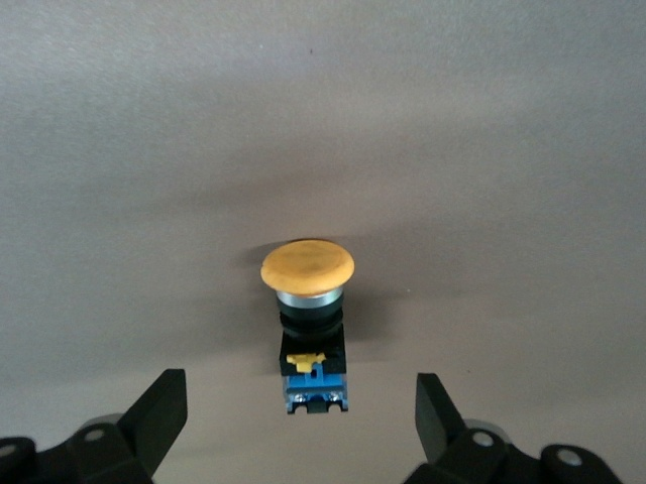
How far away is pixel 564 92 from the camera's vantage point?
0.492 ft

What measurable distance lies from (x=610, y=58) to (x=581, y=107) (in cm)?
1.8

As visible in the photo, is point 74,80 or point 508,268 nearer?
point 74,80

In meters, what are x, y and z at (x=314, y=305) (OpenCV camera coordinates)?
(-0.005, 0.024, 0.159)

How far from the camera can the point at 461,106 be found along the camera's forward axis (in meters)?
0.152

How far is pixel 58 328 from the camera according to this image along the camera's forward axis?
0.200 m

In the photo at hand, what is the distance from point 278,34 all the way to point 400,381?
181 mm

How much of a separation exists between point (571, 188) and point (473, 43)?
0.248 feet

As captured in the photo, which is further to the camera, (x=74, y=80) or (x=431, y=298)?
(x=431, y=298)

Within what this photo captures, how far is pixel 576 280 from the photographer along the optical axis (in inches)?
7.43

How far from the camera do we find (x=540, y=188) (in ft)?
0.549

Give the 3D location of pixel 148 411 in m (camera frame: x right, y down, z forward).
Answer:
(-0.054, 0.050, 0.118)

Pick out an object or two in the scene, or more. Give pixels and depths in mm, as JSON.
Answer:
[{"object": "button", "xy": [308, 313], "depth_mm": 161}]

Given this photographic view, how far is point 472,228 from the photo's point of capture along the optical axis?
6.93 inches

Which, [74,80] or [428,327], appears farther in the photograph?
[428,327]

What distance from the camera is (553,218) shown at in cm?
17.4

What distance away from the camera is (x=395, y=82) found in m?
0.148

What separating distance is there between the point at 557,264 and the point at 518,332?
42 mm
